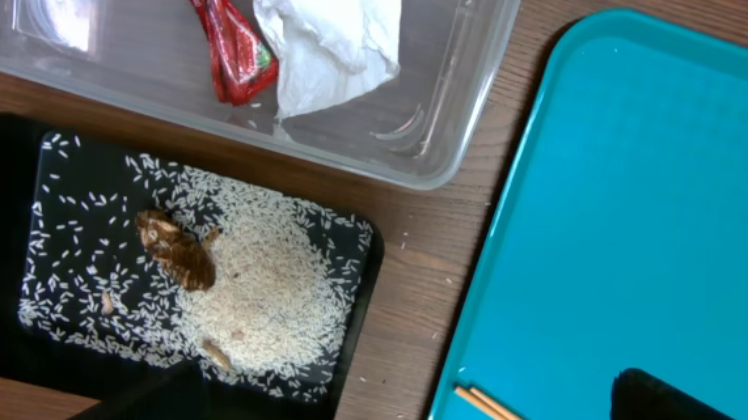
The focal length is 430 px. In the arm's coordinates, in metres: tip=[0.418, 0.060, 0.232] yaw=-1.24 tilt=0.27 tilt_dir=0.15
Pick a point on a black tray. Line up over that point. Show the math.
Black tray: pixel (45, 363)
Going straight down, the gripper lands at: (395, 219)
Offset right in the image ~ -0.275 m
Offset up in the image ~ -0.113 m
Image right, in the arm's axes = (cos(yaw), sin(yaw)) = (cos(-1.24), sin(-1.24)) = (0.325, -0.946)
Image up, in the arm's axes = (-sin(yaw), cos(yaw)) = (0.946, 0.325)
Move = offset right * image right + offset up * image up = -0.275 * (0.325, -0.946) + (-0.113) * (0.946, 0.325) = (-0.196, 0.223) m
New position = tip + move = (0.418, 0.060) + (-0.196, 0.223) = (0.222, 0.283) m
Length of the move = sqrt((-0.196)**2 + 0.223**2) = 0.297 m
Lined up to begin with (within 0.02 m)? 0.297 >= 0.02, so no
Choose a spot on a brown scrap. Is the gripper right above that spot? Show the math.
Brown scrap: pixel (181, 254)
Going straight down, the gripper lands at: (395, 219)
Offset right in the image ~ -0.153 m
Offset up in the image ~ -0.021 m
Image right, in the arm's axes = (cos(yaw), sin(yaw)) = (cos(-1.24), sin(-1.24)) = (0.325, -0.946)
Image up, in the arm's axes = (-sin(yaw), cos(yaw)) = (0.946, 0.325)
Move = offset right * image right + offset up * image up = -0.153 * (0.325, -0.946) + (-0.021) * (0.946, 0.325) = (-0.070, 0.138) m
New position = tip + move = (0.418, 0.060) + (-0.070, 0.138) = (0.348, 0.198) m
Length of the move = sqrt((-0.070)**2 + 0.138**2) = 0.155 m
Lined up (within 0.02 m)? 0.155 >= 0.02, so no
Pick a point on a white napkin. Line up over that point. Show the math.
White napkin: pixel (333, 34)
Going straight down, the gripper lands at: (395, 219)
Offset right in the image ~ -0.038 m
Offset up in the image ~ 0.123 m
Image right, in the arm's axes = (cos(yaw), sin(yaw)) = (cos(-1.24), sin(-1.24)) = (0.325, -0.946)
Image up, in the arm's axes = (-sin(yaw), cos(yaw)) = (0.946, 0.325)
Move = offset right * image right + offset up * image up = -0.038 * (0.325, -0.946) + 0.123 * (0.946, 0.325) = (0.104, 0.076) m
New position = tip + move = (0.418, 0.060) + (0.104, 0.076) = (0.522, 0.136) m
Length of the move = sqrt(0.104**2 + 0.076**2) = 0.129 m
Lined up to begin with (within 0.02 m)? 0.129 >= 0.02, so no
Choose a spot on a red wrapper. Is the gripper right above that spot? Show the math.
Red wrapper: pixel (245, 64)
Going straight down, the gripper lands at: (395, 219)
Offset right in the image ~ -0.097 m
Offset up in the image ~ 0.107 m
Image right, in the arm's axes = (cos(yaw), sin(yaw)) = (cos(-1.24), sin(-1.24)) = (0.325, -0.946)
Image up, in the arm's axes = (-sin(yaw), cos(yaw)) = (0.946, 0.325)
Move = offset right * image right + offset up * image up = -0.097 * (0.325, -0.946) + 0.107 * (0.946, 0.325) = (0.070, 0.127) m
New position = tip + move = (0.418, 0.060) + (0.070, 0.127) = (0.488, 0.187) m
Length of the move = sqrt(0.070**2 + 0.127**2) = 0.145 m
Lined up (within 0.02 m)? 0.145 >= 0.02, so no
